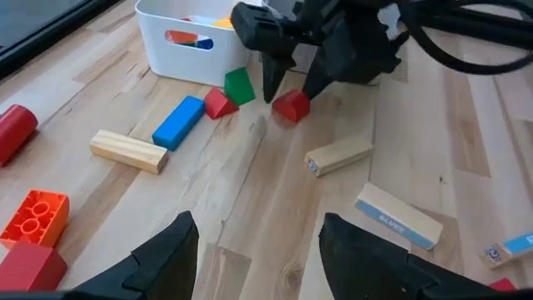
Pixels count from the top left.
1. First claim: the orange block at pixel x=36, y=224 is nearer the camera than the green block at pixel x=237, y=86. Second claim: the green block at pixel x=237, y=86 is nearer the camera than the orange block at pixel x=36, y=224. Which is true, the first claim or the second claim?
the first claim
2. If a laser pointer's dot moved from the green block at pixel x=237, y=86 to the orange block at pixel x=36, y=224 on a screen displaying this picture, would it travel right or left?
left
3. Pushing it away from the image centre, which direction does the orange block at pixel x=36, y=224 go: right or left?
left
